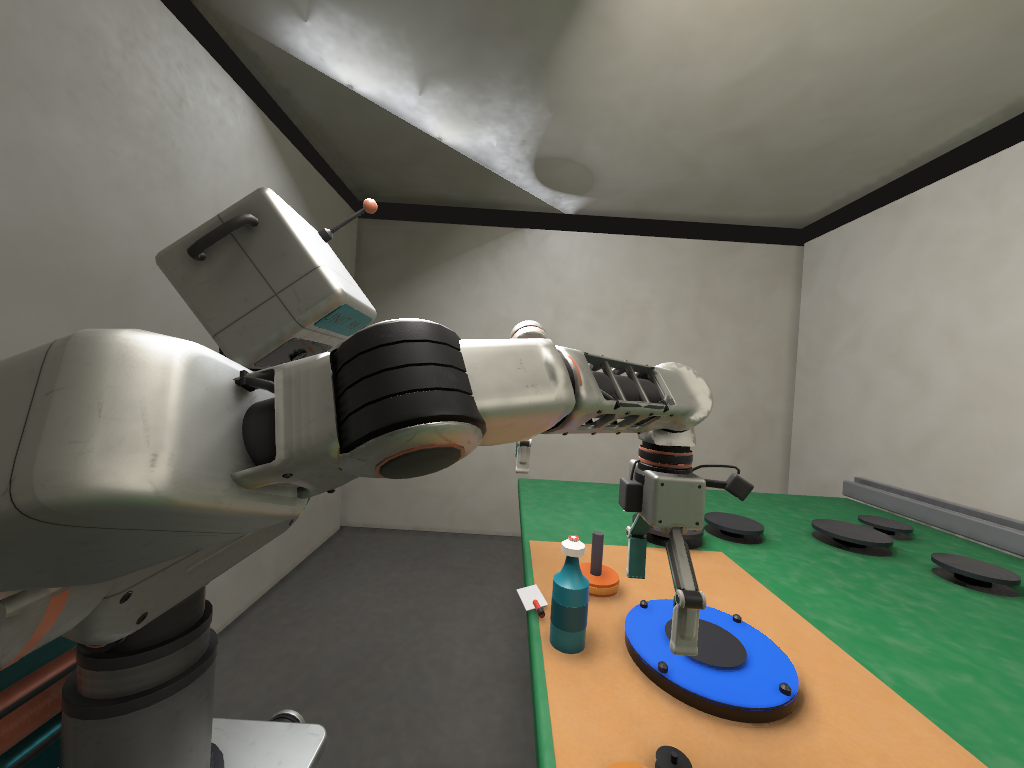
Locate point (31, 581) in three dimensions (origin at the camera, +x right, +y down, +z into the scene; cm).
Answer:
(-28.7, 11.8, 22.7)

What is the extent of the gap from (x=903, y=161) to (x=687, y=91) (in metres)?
1.427

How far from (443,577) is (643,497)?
2187 mm

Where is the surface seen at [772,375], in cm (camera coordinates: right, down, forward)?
(202.7, -6.6, 295.9)

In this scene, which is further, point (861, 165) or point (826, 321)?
point (826, 321)

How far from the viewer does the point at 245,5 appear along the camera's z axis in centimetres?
142.0

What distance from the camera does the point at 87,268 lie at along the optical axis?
1091mm

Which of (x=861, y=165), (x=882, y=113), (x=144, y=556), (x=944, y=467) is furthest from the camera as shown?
(x=861, y=165)

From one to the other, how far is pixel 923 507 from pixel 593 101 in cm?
227.6

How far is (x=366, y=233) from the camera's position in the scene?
2.939 metres

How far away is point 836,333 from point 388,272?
10.515ft

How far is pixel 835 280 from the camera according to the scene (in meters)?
2.593

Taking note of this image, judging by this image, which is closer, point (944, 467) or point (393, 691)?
point (393, 691)

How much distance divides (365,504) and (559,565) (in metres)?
2.349

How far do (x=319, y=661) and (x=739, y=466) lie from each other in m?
2.965

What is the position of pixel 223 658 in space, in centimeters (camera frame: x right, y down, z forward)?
(-118.6, 112.9, 156.4)

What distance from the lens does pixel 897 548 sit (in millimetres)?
1305

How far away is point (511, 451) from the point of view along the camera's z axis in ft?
9.698

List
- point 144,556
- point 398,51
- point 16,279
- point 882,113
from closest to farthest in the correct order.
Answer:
1. point 144,556
2. point 16,279
3. point 398,51
4. point 882,113

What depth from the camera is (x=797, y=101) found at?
171.5 cm

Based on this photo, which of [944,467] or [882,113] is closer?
[882,113]

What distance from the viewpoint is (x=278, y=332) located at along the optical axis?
47.4cm

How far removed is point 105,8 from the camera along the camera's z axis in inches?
43.15
